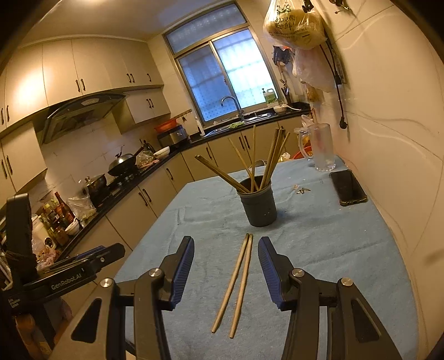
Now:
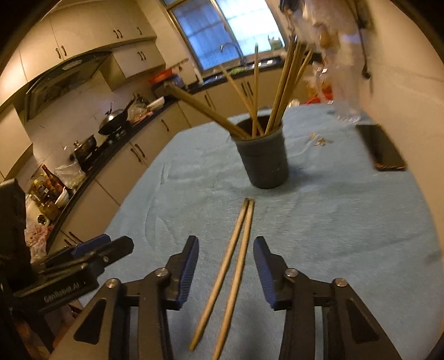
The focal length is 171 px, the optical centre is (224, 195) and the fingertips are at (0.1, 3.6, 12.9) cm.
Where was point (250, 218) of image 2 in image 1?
[250, 245]
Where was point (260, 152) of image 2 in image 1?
[256, 201]
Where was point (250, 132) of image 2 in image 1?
[249, 188]
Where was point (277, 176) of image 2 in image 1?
[268, 217]
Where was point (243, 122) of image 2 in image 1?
[244, 181]
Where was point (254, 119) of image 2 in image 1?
[252, 179]
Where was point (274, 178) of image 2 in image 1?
[266, 219]
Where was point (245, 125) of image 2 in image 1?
[246, 183]
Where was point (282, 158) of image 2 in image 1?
[272, 205]
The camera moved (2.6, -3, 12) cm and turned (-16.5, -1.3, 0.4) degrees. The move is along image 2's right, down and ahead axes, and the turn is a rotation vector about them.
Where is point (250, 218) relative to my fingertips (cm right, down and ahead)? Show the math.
Same point in image 1: (250, 245)
Lens distortion: too large to triangulate
Estimated depth ≈ 24.3 cm
Right of the camera = (x - centre x) · depth / focal length = (250 - 224) · 24.3 / 171 = 3.7 cm
Down from the camera = (y - centre y) · depth / focal length = (218 - 195) · 24.3 / 171 = 3.3 cm
From the fingertips = (right, down, depth) - fingertips = (3.7, 3.3, 24.3) - (0.1, 3.6, 12.9) = (3.6, -0.3, 11.4) cm
Would the fingertips close on that exact spot? no
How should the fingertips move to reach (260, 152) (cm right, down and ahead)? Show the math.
Same point in image 1: (256, 201)
Lens distortion: small
Without the rotation = (256, 201) rotated by (16.5, 1.3, -0.4) degrees = (261, 150)
Parallax in y = 150 - 152 = -2 px, too small to triangulate
Estimated depth ≈ 22.5 cm
Right of the camera ≈ 4.8 cm
Down from the camera ≈ -5.9 cm
From the fingertips = (right, down, depth) - fingertips = (4.8, -5.9, 22.5) - (0.1, 3.6, 12.9) = (4.7, -9.5, 9.6) cm
Would the fingertips close on that exact spot? no
